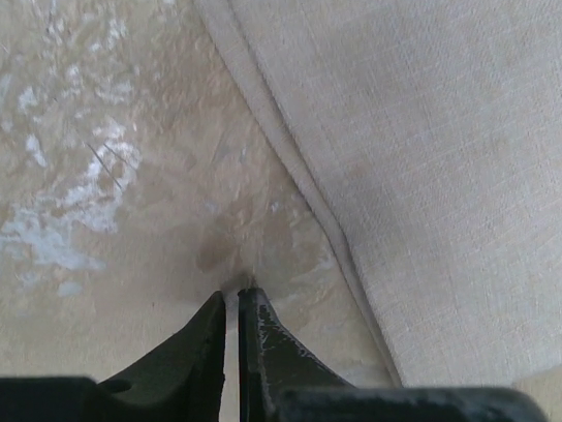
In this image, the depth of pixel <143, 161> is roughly 5.1 in.
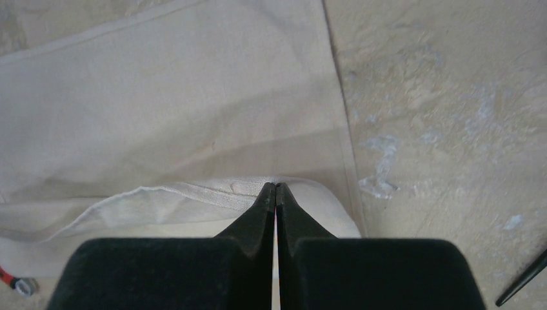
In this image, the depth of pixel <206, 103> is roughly 10.8 in.
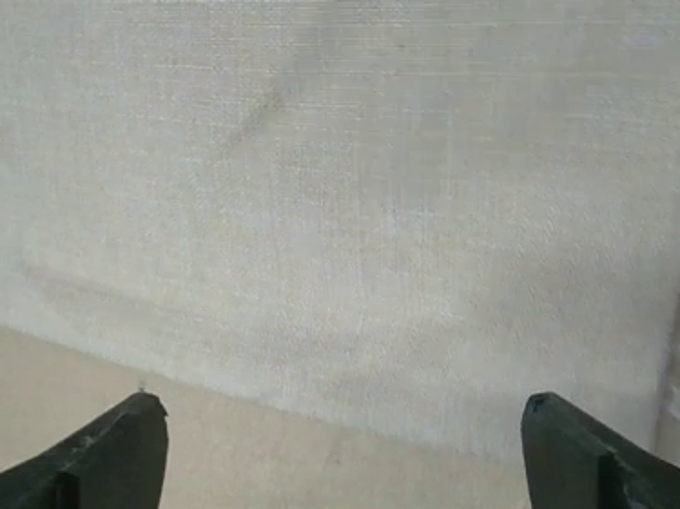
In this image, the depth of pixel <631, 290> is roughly 7.1 in.
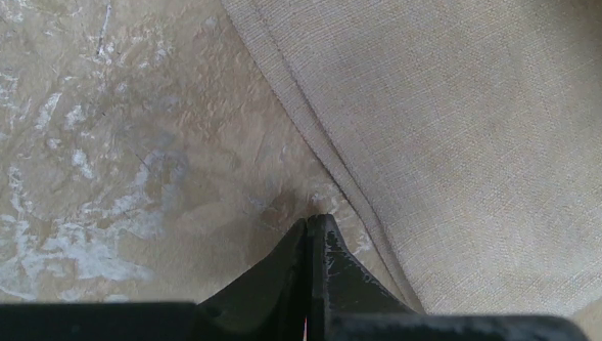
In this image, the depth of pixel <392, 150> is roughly 5.8 in.
